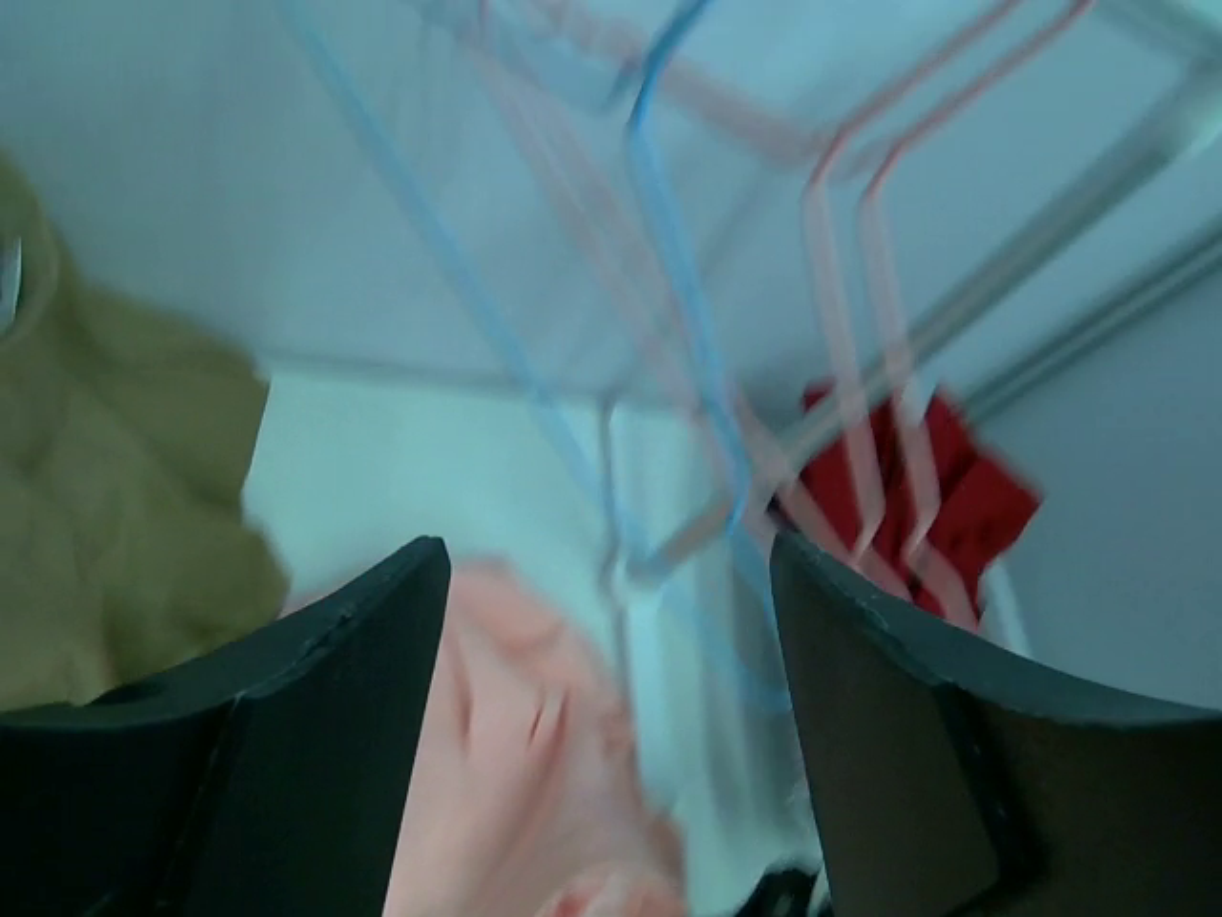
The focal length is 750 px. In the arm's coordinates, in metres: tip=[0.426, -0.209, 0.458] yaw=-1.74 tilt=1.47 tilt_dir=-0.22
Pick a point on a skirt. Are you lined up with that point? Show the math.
Skirt: at (516, 746)
Where the gripper would land if lowered straight down: (324, 815)
Gap right in the picture: about 0.116 m
Gap up in the picture: about 0.046 m
Picture right, in the arm's axes = (cos(yaw), sin(yaw)) = (cos(-1.74), sin(-1.74)) = (-0.168, -0.986)
Picture up, in the arm's axes = (-sin(yaw), cos(yaw)) = (0.986, -0.168)
Move = gap right * picture right + gap up * picture up = 0.116 * (-0.168, -0.986) + 0.046 * (0.986, -0.168) = (0.026, -0.122) m
New position = tip + move = (0.426, -0.209) + (0.026, -0.122) = (0.452, -0.331) m
Length of the move = sqrt(0.026^2 + (-0.122)^2) = 0.125 m
Lined up (within 0.02 m)? 0.125 >= 0.02, so no
